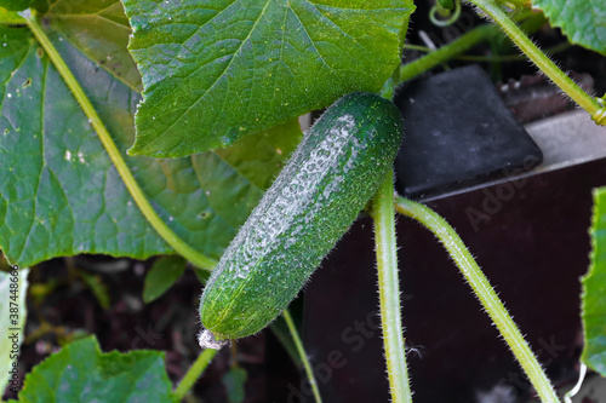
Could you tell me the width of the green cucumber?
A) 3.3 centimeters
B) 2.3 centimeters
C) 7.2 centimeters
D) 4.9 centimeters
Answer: A
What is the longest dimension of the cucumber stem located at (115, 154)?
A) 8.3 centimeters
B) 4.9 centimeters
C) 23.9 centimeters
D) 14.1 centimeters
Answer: D
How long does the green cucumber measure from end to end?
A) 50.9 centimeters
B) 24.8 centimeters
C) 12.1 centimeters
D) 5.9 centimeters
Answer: C
